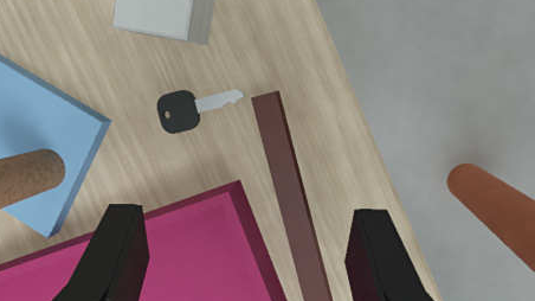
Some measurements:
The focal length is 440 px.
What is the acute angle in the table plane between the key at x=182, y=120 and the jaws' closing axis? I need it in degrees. 16
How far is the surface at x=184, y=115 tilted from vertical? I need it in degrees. 90
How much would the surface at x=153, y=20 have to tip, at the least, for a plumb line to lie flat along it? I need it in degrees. 90
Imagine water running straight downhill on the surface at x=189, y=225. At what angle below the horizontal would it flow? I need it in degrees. 0
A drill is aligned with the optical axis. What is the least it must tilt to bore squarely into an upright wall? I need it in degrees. 78
